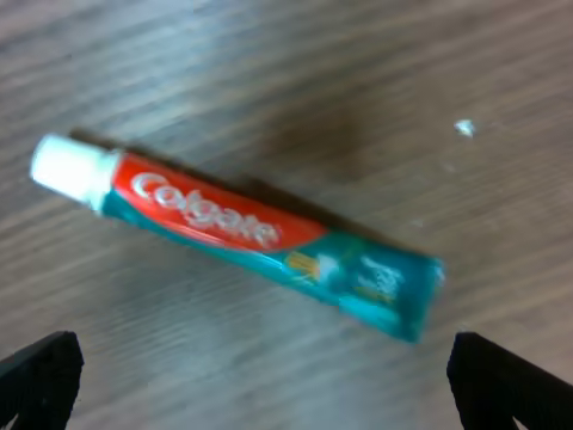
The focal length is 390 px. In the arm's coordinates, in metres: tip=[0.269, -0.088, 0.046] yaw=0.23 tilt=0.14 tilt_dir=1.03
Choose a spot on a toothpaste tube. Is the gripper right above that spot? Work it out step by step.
Toothpaste tube: pixel (364, 276)
Where the gripper would land: (247, 277)
Error right in the image ≈ 0.040 m
Error up in the image ≈ 0.000 m
Image right, in the arm's axes = (cos(yaw), sin(yaw)) = (cos(0.23), sin(0.23)) = (0.974, 0.228)
Image up, in the arm's axes = (-sin(yaw), cos(yaw)) = (-0.228, 0.974)
Move = error right × image right + error up × image up = 0.040 × (0.974, 0.228) + 0.000 × (-0.228, 0.974) = (0.039, 0.009) m
Target = tip + move = (0.269, -0.088) + (0.039, 0.009) = (0.308, -0.079) m
Distance to move = √(0.039² + 0.009²) = 0.040 m
Lined up (within 0.02 m)? 0.040 ≥ 0.02, so no
